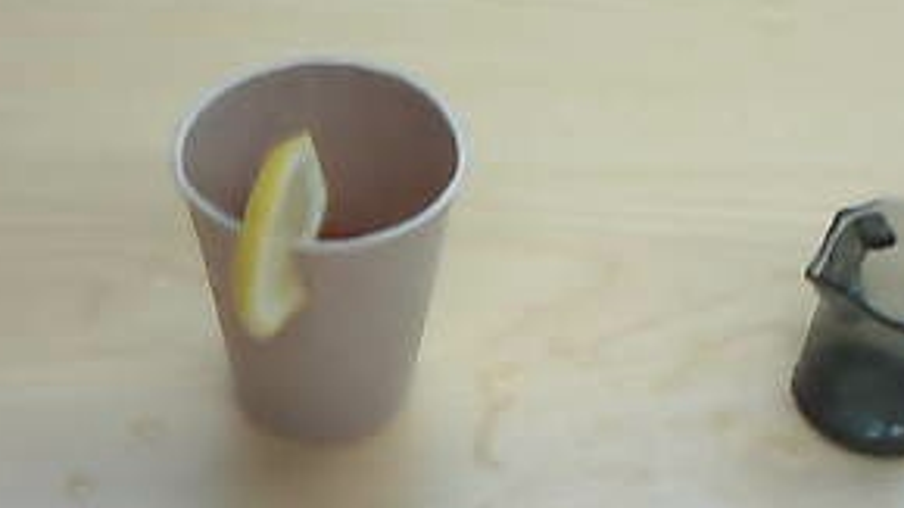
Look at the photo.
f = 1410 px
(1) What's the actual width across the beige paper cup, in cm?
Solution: 6.4
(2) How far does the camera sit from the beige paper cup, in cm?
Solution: 38.6
